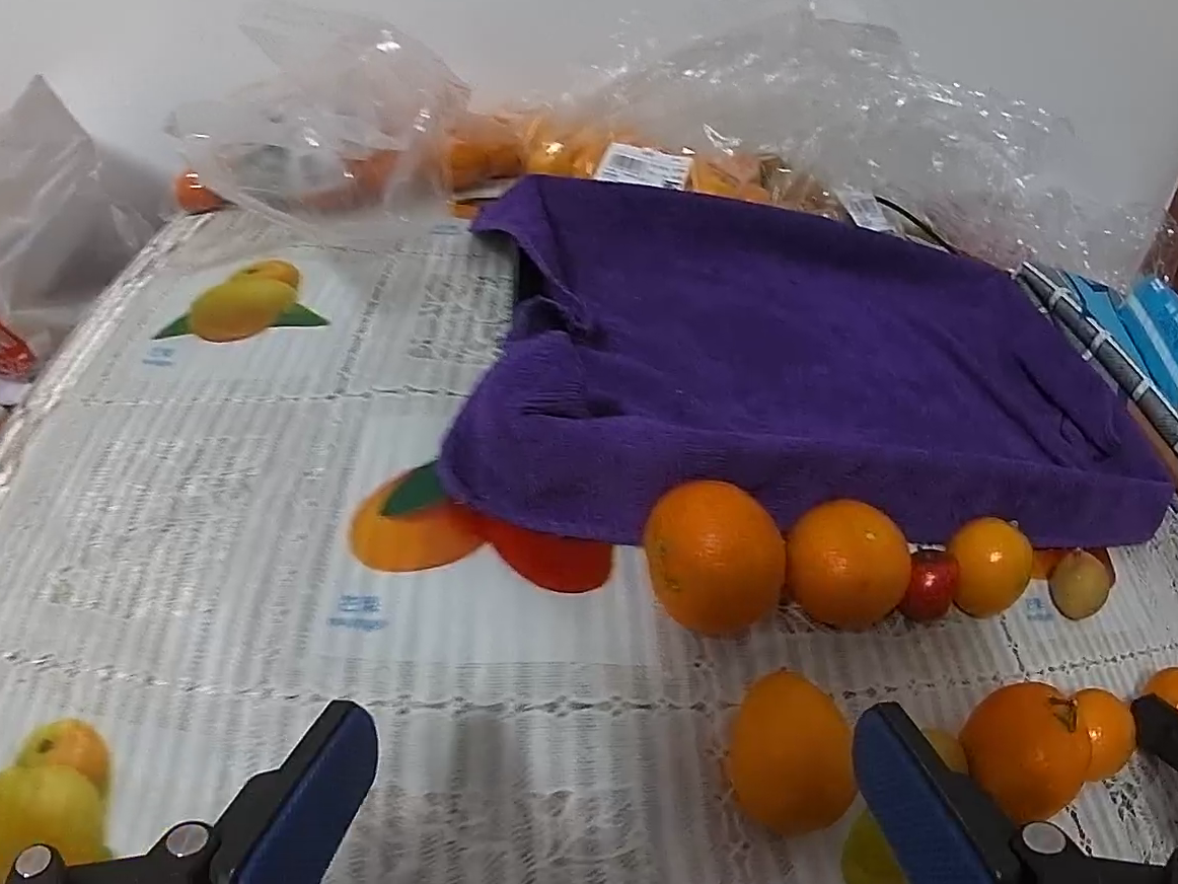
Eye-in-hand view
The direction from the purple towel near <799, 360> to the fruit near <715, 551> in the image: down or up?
down
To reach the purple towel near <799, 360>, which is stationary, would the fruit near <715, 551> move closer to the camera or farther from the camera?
farther
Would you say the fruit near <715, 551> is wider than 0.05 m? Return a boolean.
false
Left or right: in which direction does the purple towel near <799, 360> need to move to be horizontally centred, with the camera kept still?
left
